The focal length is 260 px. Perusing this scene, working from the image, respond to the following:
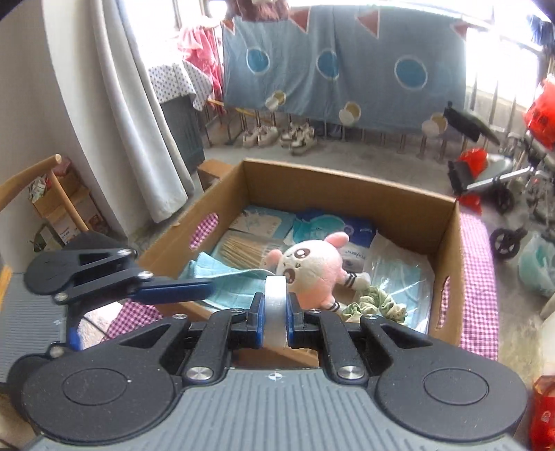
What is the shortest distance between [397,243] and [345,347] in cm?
37.7

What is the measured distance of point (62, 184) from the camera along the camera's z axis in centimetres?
100.4

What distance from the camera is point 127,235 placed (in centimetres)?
125.2

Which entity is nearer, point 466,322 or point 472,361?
point 472,361

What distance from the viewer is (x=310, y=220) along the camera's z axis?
0.425 meters

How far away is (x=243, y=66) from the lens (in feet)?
5.425

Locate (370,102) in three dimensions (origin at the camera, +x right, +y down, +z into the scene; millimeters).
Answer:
(615, -870, 1439)

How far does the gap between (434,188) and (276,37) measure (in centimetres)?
142.6

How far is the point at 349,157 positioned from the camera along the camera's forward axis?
62.51 inches

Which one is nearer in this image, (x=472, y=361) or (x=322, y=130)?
(x=472, y=361)

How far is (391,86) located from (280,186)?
1387mm

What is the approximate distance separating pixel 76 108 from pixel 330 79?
1481 millimetres

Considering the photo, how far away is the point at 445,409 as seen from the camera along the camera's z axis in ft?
0.125

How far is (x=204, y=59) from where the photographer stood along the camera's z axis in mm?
1677

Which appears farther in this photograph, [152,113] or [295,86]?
[295,86]

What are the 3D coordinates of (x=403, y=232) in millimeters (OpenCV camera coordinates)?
(205, -6, 381)

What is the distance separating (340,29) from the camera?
3.872 feet

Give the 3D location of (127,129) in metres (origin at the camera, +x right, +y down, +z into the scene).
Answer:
(-0.660, -0.475, 0.949)

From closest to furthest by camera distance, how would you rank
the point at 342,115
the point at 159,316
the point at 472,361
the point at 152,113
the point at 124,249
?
the point at 472,361 → the point at 124,249 → the point at 159,316 → the point at 152,113 → the point at 342,115

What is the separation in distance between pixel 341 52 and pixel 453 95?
74.8 cm

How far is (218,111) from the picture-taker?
79.25 inches

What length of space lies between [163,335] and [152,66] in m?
1.563

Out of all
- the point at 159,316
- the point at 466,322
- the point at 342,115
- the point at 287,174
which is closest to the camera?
the point at 466,322
